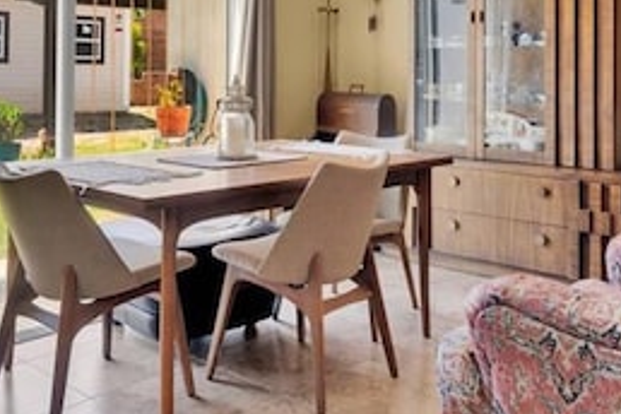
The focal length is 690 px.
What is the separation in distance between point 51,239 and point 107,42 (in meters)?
2.03

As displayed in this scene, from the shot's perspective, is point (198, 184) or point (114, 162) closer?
point (198, 184)

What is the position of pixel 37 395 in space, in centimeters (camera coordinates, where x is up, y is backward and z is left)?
(-63, -255, 95)

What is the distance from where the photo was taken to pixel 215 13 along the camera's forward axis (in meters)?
4.37

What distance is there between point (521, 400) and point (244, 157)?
155cm

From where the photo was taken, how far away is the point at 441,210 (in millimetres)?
4092

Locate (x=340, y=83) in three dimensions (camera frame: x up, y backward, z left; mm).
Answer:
(925, -4986, -218)

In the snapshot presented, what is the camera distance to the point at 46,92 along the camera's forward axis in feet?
12.0

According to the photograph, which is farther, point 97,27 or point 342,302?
point 97,27

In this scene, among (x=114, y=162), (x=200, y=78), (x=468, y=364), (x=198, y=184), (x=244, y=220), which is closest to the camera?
(x=468, y=364)

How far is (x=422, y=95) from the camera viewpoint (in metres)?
4.21

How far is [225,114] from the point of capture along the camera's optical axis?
2.77 metres

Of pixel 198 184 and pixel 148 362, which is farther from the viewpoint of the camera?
pixel 148 362

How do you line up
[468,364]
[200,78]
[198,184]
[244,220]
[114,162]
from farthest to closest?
[200,78] > [244,220] > [114,162] > [198,184] > [468,364]

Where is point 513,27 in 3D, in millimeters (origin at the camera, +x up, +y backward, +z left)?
(1021, -3793, -1148)

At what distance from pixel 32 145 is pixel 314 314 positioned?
208 cm

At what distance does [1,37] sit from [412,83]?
2.36 metres

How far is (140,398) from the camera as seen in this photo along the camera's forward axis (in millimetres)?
2541

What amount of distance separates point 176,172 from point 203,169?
0.35 feet

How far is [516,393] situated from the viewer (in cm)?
152

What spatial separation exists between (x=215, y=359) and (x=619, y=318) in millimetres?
1610

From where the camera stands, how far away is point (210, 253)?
300cm

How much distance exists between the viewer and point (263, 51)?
431 centimetres
